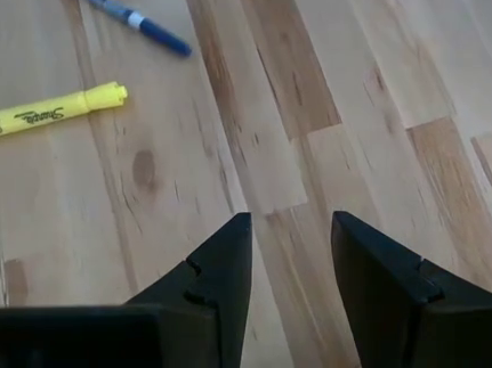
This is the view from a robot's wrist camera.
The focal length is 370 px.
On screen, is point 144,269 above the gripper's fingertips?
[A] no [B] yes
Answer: [A]
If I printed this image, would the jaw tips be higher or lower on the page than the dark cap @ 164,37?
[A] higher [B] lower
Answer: [B]
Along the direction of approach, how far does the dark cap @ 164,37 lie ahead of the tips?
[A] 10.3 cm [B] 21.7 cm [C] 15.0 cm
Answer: [B]
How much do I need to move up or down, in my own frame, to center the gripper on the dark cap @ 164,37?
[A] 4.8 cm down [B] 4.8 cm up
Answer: [B]
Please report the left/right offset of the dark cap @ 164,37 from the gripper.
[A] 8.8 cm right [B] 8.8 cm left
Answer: [B]
